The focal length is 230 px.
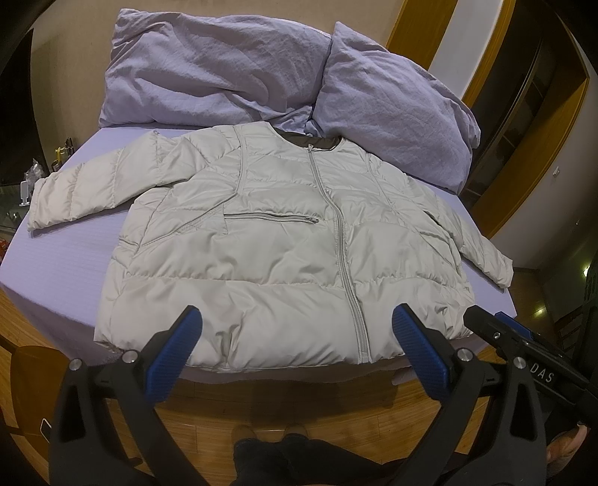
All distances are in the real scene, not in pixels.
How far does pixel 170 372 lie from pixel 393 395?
120.4cm

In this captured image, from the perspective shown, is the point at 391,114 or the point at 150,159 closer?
the point at 150,159

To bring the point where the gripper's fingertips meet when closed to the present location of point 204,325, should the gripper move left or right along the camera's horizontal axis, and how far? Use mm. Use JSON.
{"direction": "left", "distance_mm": 82}

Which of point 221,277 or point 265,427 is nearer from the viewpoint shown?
point 221,277

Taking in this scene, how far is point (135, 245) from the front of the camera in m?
0.23

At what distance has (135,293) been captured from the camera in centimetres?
18.4

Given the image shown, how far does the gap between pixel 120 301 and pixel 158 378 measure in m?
0.17

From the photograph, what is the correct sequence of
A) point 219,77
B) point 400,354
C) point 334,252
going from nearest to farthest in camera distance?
point 400,354, point 334,252, point 219,77

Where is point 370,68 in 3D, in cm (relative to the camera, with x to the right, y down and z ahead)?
(18.6, -44.9, 44.4)

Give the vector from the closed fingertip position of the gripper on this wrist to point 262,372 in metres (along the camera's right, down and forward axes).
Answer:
(-0.034, 0.091, 0.071)

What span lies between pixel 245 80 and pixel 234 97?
2.01 inches

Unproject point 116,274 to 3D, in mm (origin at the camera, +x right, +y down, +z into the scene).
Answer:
(-200, 34, 197)

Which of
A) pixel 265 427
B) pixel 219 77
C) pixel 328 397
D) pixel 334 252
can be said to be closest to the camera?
pixel 334 252

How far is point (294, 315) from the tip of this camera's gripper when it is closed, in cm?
8.9

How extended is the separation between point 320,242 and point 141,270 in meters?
0.22

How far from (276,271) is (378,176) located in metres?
0.37

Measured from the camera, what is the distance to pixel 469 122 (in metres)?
0.56

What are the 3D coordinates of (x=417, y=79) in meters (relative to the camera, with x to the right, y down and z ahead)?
(0.339, -0.465, 0.466)

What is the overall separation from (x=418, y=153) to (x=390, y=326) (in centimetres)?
55.0

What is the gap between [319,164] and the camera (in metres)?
0.47

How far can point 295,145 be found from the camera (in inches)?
19.42

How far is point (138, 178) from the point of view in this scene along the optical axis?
0.950 ft

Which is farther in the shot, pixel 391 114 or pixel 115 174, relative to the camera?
pixel 391 114

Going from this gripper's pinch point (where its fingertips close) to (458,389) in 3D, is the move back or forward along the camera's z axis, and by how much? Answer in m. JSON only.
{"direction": "back", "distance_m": 0.081}

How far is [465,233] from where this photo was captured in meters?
0.46

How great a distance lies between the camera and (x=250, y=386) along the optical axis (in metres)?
0.80

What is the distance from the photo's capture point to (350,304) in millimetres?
253
